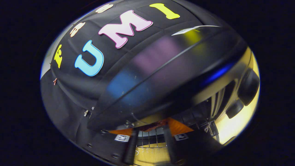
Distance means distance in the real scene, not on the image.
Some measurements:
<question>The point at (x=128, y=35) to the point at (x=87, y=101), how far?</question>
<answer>Approximately 36.1 in.</answer>
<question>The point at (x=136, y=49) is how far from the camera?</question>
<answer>Around 19.2 in.</answer>
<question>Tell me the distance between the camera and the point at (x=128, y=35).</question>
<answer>It's roughly 16.2 in from the lens.</answer>
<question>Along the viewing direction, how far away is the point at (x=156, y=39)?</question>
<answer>17.6 in or so.</answer>
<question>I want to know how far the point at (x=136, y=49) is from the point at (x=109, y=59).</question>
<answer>Straight line: 9.1 in.</answer>
